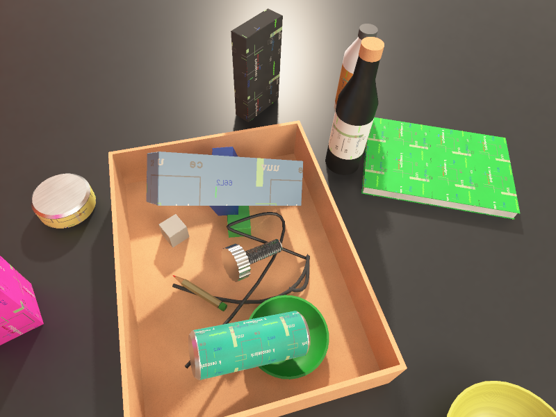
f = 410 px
Prompt: Can you tell how far the can near (63, 201) is from the camera?
a: 39.4 cm b: 25.8 cm c: 60.1 cm
Response: c: 60.1 cm

Prompt: The spot at pixel (76, 178) closer than the pencil near (201, 293)?
a: No b: Yes
Response: a: No

Prompt: Of the spot at pixel (194, 318) and the spot at pixel (371, 234), which is a longer way from the camera?
a: the spot at pixel (371, 234) b: the spot at pixel (194, 318)
Response: a: the spot at pixel (371, 234)

Prompt: What is the distance between the can near (63, 201) and the box near (222, 180), measured point to point?
a: 14.7 cm b: 25.6 cm c: 77.9 cm d: 44.7 cm
Response: b: 25.6 cm

Prompt: For the spot at pixel (225, 37) and the spot at pixel (125, 363), how much farther from the camera is the first?
a: 24.3 cm b: 47.5 cm
Response: b: 47.5 cm

Prompt: The spot at pixel (371, 234) from the pencil near (201, 293), distance?
a: 27.3 cm b: 55.6 cm c: 13.4 cm
Response: a: 27.3 cm

Prompt: Taking depth into account, what's the distance between the spot at pixel (194, 318) and the spot at pixel (125, 363)?
a: 5.6 cm b: 11.9 cm c: 24.9 cm
Response: b: 11.9 cm

